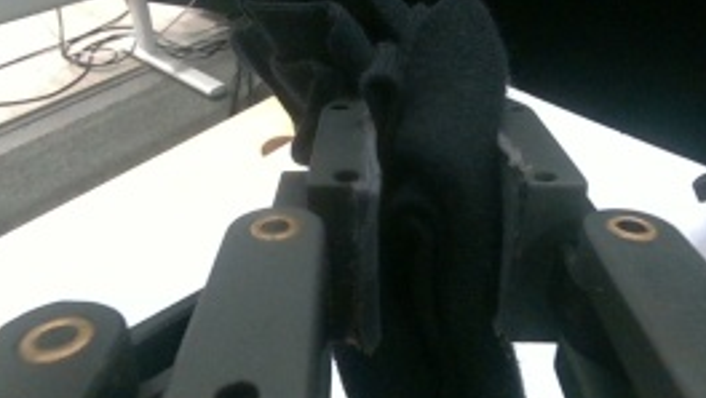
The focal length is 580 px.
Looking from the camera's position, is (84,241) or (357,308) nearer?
(357,308)

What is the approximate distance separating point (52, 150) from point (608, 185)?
157.9 cm

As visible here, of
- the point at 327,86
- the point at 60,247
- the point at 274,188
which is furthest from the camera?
the point at 274,188

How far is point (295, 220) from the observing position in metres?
0.082

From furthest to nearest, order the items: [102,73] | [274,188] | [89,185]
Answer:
[102,73] → [89,185] → [274,188]

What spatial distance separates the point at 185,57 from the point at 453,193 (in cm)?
218.6

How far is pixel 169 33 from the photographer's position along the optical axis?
227.2 centimetres

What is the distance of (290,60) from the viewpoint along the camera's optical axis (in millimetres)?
128

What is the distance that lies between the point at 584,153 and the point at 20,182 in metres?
1.477

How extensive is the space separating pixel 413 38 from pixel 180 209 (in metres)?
0.440

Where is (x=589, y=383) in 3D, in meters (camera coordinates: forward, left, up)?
(0.078, -0.032, -0.025)

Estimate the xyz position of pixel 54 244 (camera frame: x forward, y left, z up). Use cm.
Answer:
(48.5, 24.3, -3.7)

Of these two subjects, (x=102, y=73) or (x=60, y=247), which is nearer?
(x=60, y=247)

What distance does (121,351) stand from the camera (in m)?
0.065

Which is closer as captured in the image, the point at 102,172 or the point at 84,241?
the point at 84,241

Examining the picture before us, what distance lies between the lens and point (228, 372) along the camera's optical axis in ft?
0.185

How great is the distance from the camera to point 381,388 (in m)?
0.101

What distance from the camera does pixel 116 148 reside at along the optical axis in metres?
1.703

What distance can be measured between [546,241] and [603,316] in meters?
0.019

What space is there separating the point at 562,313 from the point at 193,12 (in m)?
2.567

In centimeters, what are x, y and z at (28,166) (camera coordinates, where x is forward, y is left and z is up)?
(161.6, 88.1, 8.7)

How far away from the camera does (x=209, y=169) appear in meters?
0.578

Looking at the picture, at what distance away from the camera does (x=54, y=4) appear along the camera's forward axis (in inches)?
69.07
